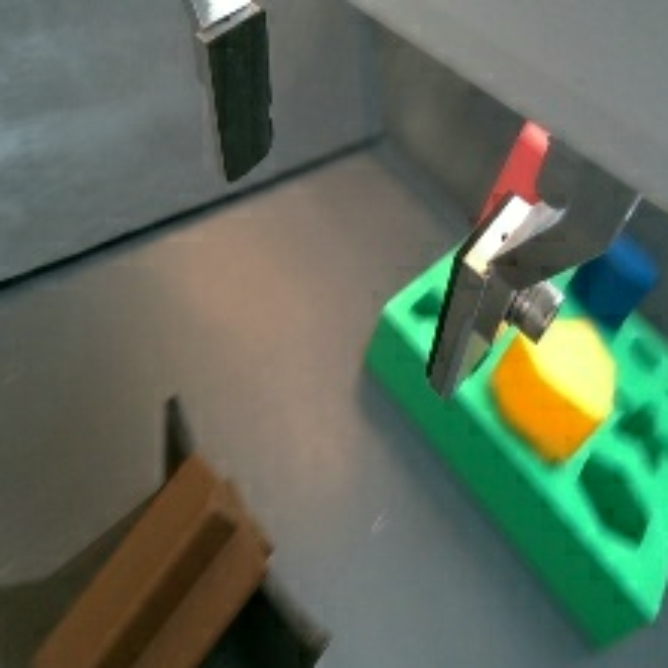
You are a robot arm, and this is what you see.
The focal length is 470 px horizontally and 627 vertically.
Weighing the surface at x=149, y=596 against the surface at x=64, y=216 for camera distance, the nearer is the surface at x=149, y=596.
Weighing the surface at x=448, y=349 against the surface at x=270, y=13 for camera distance, the nearer is the surface at x=448, y=349.
In camera coordinates, the surface at x=98, y=318 has a depth of 34.4 cm.
The real-world distance between the surface at x=349, y=542 and the surface at x=270, y=13 is approximately 40.8 cm.
The segment joining the surface at x=98, y=318 and the surface at x=25, y=4 has a length of 18.4 cm.
From the viewpoint of this photo, the surface at x=25, y=4 is 34.0 cm away.
In this image, the depth of the surface at x=349, y=542 is roughly 31.4 cm.
